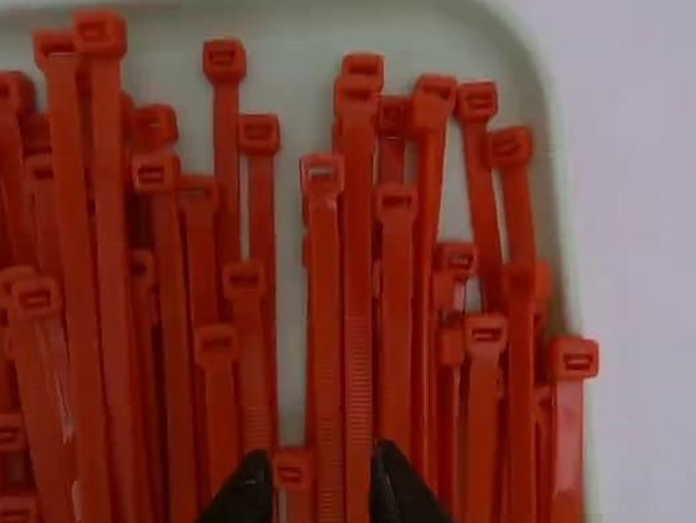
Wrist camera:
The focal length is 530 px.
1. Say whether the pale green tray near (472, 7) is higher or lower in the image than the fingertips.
higher
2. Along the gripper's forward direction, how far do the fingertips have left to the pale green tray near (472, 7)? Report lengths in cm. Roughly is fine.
6
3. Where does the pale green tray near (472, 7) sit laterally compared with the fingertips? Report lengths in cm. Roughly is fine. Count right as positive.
+3
